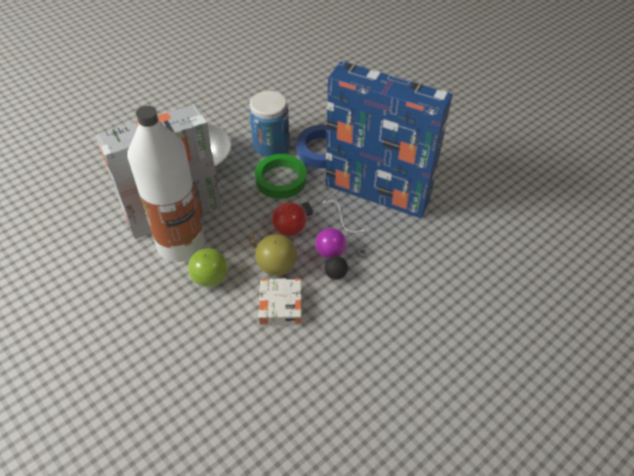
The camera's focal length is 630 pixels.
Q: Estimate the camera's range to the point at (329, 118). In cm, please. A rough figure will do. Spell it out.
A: One hundred thirteen centimetres.
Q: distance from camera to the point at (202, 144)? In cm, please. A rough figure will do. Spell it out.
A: One hundred ten centimetres.
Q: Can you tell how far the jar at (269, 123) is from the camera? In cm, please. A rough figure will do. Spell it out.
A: One hundred twenty-five centimetres.
